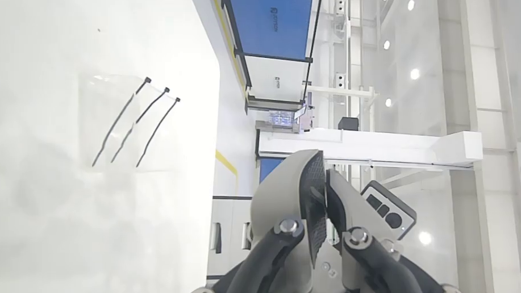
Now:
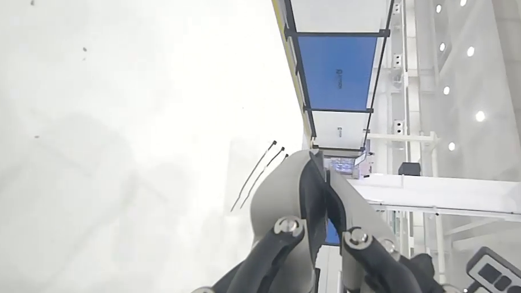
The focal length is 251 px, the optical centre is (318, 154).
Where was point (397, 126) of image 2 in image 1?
[339, 80]
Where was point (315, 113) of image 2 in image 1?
[248, 58]
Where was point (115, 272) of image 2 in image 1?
out of view
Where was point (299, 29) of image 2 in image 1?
out of view
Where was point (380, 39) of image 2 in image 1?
out of view
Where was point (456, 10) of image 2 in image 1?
out of view
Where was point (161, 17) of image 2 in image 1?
out of view
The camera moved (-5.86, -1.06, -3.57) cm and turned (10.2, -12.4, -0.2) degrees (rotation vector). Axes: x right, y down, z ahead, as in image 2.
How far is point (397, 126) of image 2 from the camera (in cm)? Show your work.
In image 1: (339, 80)
Lens distortion: small
Corrected for the turn = (339, 80) rotated by (-10.2, 12.4, 0.2) degrees = (394, 125)
Disparity in x = 394 - 397 = -3 px, too small to triangulate
Depth ~ 454.9 cm
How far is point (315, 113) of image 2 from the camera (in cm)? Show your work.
In image 1: (248, 58)
Lens distortion: small
Corrected for the turn = (248, 58) rotated by (-10.2, 12.4, 0.2) degrees = (306, 109)
Disparity in x = 306 - 315 = -9 px, too small to triangulate
Depth ~ 269.3 cm
